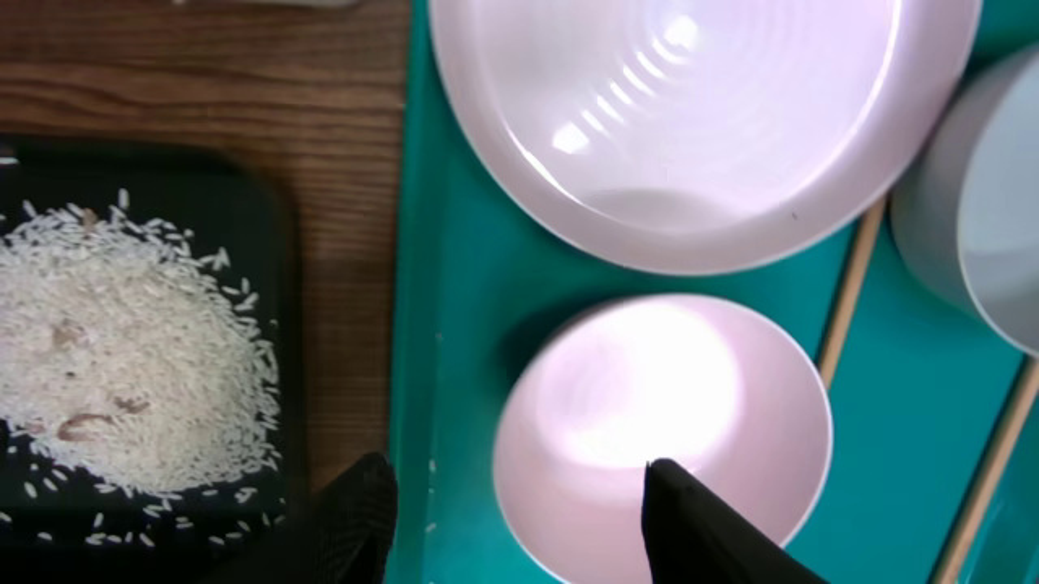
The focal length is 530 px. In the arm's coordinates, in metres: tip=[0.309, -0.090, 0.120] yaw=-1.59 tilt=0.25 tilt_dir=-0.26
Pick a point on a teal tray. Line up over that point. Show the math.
Teal tray: at (495, 283)
Going straight down, the gripper lands at: (500, 312)
Error right in the image ≈ -0.001 m
Error up in the image ≈ 0.012 m
Image right, in the arm's axes = (cos(yaw), sin(yaw)) = (cos(-1.59), sin(-1.59)) = (-0.019, -1.000)
Image up, in the arm's axes = (-sin(yaw), cos(yaw)) = (1.000, -0.019)
Move = error right · image right + error up · image up = -0.001 · (-0.019, -1.000) + 0.012 · (1.000, -0.019) = (0.012, 0.001) m
Target = tip + move = (0.309, -0.090) + (0.012, 0.001) = (0.321, -0.089) m
Length of the move = √(0.012² + 0.001²) = 0.012 m
Already lined up (within 0.02 m)? 0.012 < 0.02, so yes
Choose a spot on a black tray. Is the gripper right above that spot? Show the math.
Black tray: at (189, 187)
Going straight down, the gripper lands at: (500, 312)
Error right in the image ≈ -0.118 m
Error up in the image ≈ 0.050 m
Image right, in the arm's axes = (cos(yaw), sin(yaw)) = (cos(-1.59), sin(-1.59)) = (-0.019, -1.000)
Image up, in the arm's axes = (-sin(yaw), cos(yaw)) = (1.000, -0.019)
Move = error right · image right + error up · image up = -0.118 · (-0.019, -1.000) + 0.050 · (1.000, -0.019) = (0.052, 0.117) m
Target = tip + move = (0.309, -0.090) + (0.052, 0.117) = (0.361, 0.027) m
Length of the move = √(0.052² + 0.117²) = 0.128 m
Lined up (within 0.02 m)? 0.128 ≥ 0.02, so no
